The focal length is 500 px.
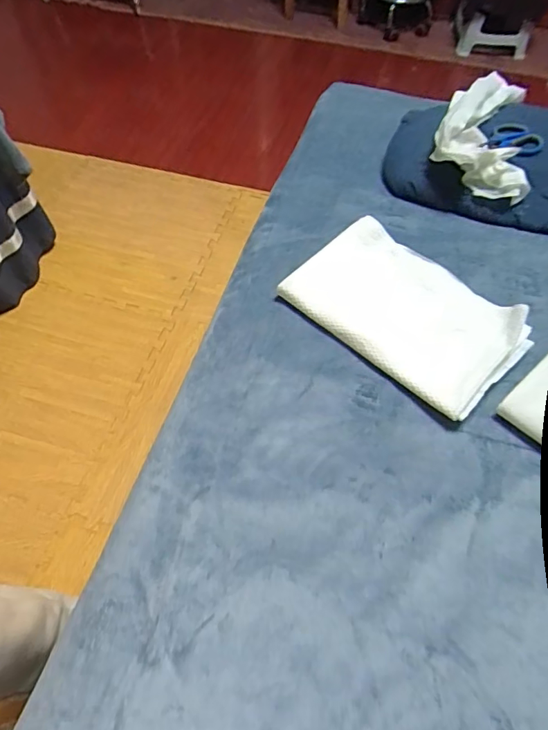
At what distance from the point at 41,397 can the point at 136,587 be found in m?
0.931

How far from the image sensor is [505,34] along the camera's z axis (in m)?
1.889

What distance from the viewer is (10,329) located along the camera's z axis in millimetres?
1334

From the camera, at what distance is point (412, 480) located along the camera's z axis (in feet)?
1.531

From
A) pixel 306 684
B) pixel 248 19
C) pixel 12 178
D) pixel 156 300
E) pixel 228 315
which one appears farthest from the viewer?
pixel 248 19

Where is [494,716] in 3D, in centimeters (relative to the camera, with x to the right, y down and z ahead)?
(16.2, 25.9, 37.0)

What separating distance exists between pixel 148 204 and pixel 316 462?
1296mm

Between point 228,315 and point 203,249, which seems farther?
point 203,249

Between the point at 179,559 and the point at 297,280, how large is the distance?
322mm

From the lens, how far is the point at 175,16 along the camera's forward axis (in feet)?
7.470

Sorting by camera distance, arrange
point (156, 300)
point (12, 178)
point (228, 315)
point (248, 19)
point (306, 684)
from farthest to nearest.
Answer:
point (248, 19), point (156, 300), point (12, 178), point (228, 315), point (306, 684)

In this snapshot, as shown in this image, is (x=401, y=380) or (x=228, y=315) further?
(x=228, y=315)

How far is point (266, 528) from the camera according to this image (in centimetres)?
44.6

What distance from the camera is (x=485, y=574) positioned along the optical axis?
0.422 m

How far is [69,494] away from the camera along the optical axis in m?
1.093

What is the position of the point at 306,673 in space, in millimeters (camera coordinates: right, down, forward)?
(25, 239, 387)

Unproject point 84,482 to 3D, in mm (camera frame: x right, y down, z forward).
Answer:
(-421, 260, 1110)

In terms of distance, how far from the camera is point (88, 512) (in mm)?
1079

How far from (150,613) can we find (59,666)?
0.078 m

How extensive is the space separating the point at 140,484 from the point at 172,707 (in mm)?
186

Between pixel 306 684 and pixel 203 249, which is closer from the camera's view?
pixel 306 684

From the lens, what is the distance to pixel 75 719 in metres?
0.370

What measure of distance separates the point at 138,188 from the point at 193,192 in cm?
17.9
